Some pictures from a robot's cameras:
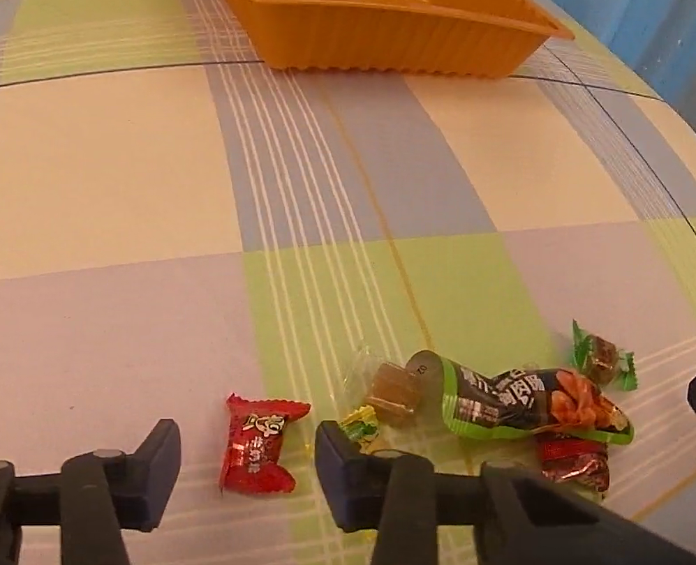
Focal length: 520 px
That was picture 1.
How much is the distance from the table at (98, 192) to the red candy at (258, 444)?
6.3 inches
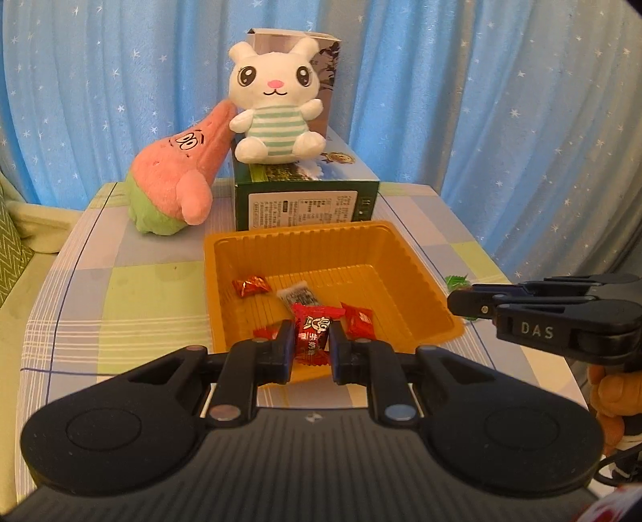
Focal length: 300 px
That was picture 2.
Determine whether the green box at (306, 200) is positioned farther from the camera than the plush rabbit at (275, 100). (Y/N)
Y
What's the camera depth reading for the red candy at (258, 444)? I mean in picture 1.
6.7 inches
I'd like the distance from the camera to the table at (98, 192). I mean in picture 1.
9.7 inches
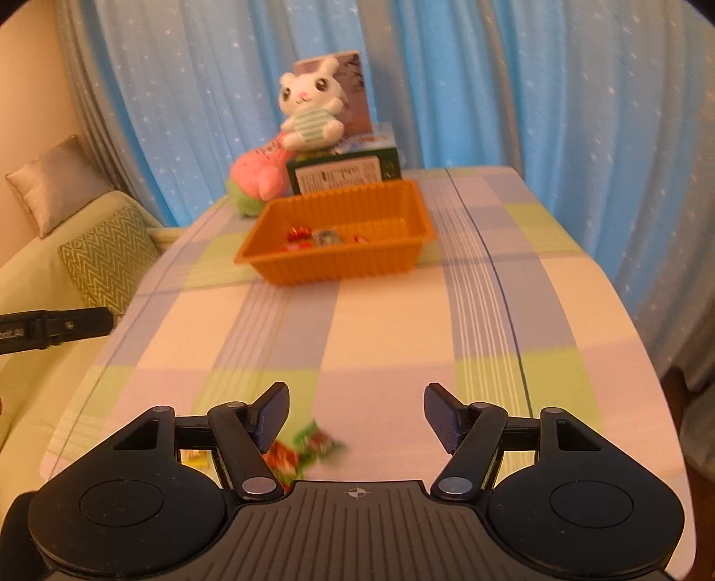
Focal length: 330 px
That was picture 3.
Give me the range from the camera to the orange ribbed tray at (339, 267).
18.0 inches
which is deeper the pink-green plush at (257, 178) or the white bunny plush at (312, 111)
The pink-green plush
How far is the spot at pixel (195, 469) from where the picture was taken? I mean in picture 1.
7.0 inches
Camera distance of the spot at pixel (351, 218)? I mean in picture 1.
10.8 inches
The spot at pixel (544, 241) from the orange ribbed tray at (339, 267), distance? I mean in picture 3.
13.0 inches
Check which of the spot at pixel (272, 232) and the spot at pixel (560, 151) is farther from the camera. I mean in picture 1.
The spot at pixel (560, 151)
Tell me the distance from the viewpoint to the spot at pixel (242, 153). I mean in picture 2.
13.6 inches
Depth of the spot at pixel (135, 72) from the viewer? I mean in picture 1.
12.5 inches
